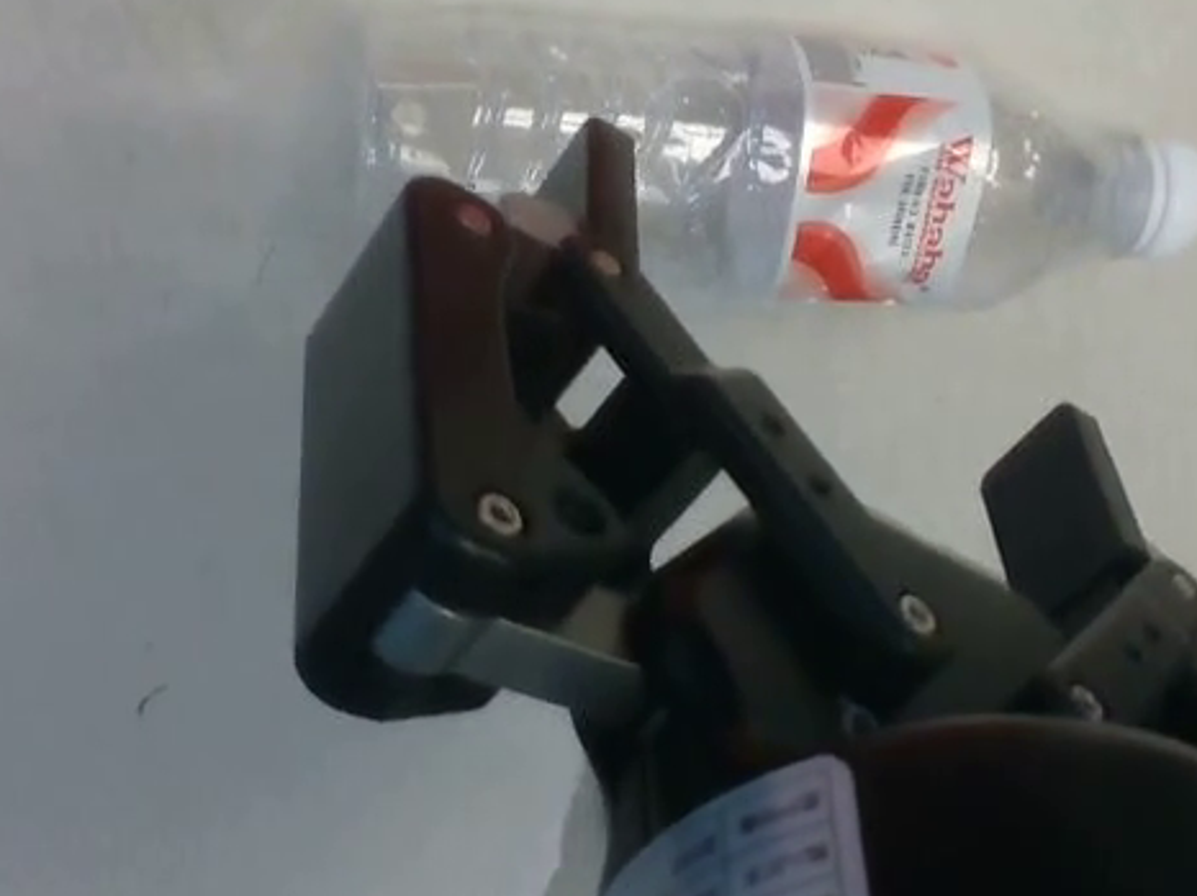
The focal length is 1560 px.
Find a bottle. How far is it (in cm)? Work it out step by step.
Location: (810, 165)
Edges: (773, 298), (792, 37)
Span in pixels = √((792 − 773)² + (298 − 37)²) = 262 px
Real span ≈ 6.5 cm
Distance = focal length × real span ÷ span in pixels = 1560 × 6.5 ÷ 262 = 38.7 cm
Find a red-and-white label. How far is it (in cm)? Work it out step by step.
Location: (895, 175)
Edges: (883, 300), (899, 52)
Span in pixels = √((899 − 883)² + (300 − 52)²) = 249 px
Real span ≈ 6.1 cm
Distance = focal length × real span ÷ span in pixels = 1560 × 6.1 ÷ 249 = 38.2 cm
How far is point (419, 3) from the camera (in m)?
0.404
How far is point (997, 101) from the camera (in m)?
0.398
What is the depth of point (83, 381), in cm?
45.8
